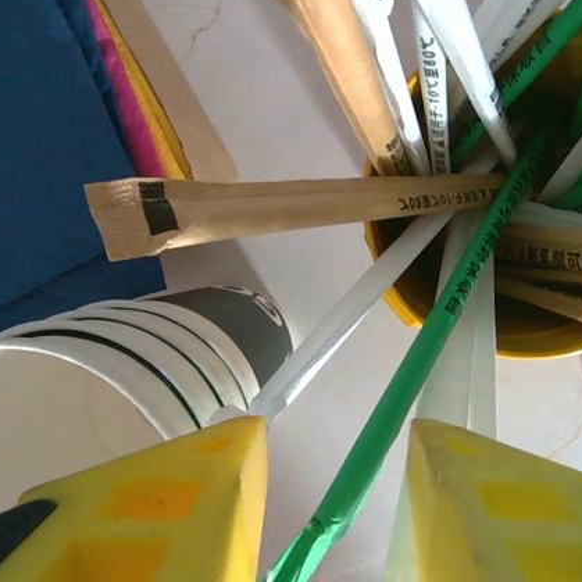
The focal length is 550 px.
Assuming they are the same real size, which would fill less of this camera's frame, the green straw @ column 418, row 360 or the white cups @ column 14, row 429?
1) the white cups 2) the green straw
1) the white cups

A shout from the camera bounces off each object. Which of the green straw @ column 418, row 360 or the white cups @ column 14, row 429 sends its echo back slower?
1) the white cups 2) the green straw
1) the white cups

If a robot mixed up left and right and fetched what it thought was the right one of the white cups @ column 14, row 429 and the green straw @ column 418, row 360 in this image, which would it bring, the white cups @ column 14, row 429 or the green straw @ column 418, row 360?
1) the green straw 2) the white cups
2) the white cups

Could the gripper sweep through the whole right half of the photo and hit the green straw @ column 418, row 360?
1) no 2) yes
2) yes

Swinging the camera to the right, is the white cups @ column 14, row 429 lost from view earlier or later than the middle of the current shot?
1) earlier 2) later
1) earlier

